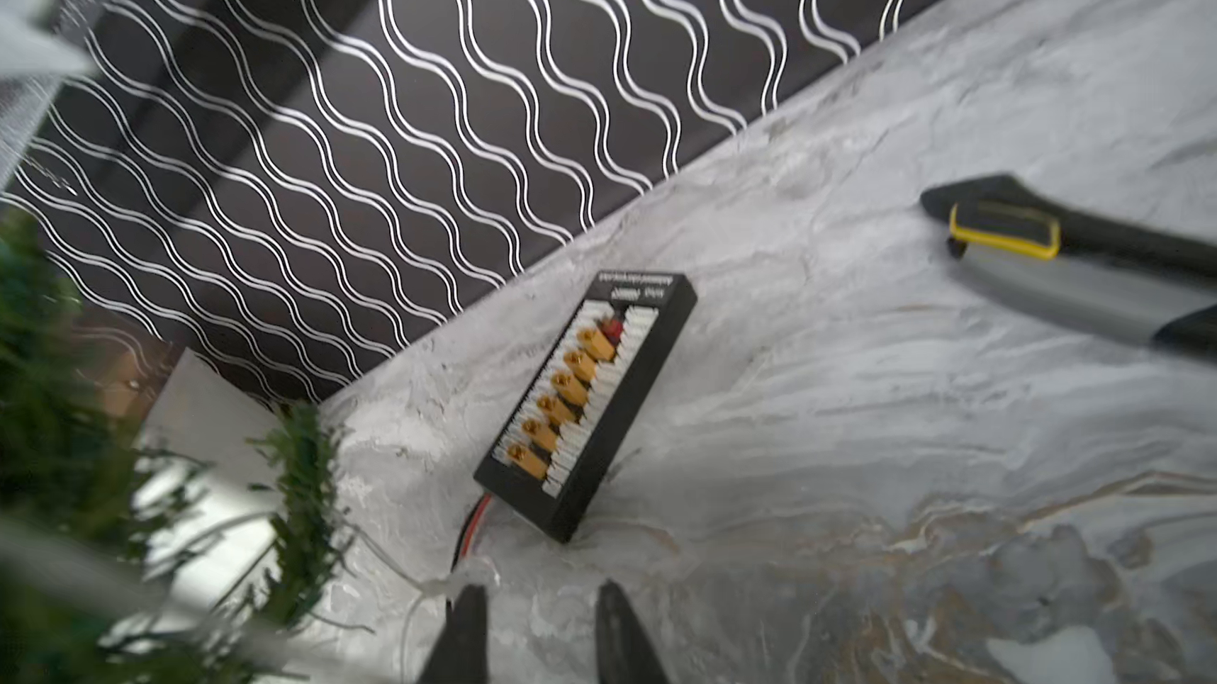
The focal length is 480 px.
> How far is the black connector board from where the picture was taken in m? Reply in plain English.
The depth is 0.244 m.
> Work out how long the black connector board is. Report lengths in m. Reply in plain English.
I make the black connector board about 0.142 m.
